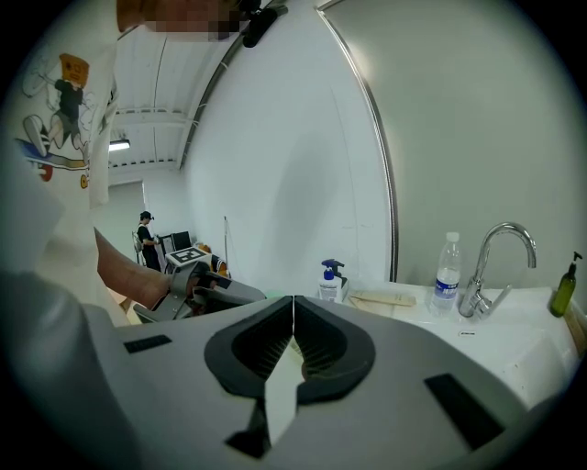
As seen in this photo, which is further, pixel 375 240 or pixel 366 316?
pixel 375 240

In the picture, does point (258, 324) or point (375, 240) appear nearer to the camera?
point (258, 324)

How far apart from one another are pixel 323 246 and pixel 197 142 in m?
2.336

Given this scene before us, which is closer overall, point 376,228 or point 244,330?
point 244,330

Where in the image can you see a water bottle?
(447, 273)

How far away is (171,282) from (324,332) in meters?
0.214

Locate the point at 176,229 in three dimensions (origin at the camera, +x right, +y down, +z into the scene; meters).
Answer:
(-2.708, -0.087, 2.650)

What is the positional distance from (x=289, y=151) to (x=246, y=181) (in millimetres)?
407

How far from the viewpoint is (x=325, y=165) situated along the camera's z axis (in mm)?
474

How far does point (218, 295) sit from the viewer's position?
17.5 centimetres

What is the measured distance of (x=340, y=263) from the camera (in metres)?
0.432

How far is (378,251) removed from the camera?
1.336 feet

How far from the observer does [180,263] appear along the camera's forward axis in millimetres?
178

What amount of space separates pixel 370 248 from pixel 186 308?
491 millimetres

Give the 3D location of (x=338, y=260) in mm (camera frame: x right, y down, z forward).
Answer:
(176, 107, 519)

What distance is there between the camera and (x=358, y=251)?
1.503 ft

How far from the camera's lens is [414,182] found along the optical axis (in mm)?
400

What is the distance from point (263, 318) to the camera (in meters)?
0.073
